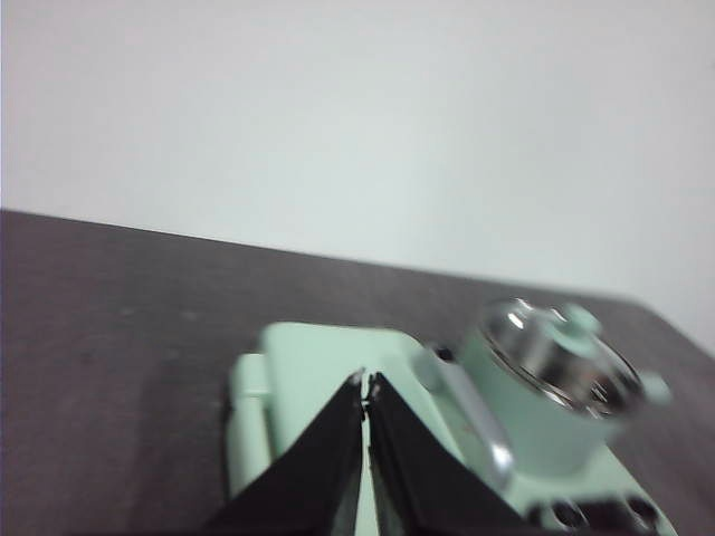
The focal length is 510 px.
- lateral correction for the lid: Right
- the lid forward separation from the gripper tips along the gripper's axis: 304 mm
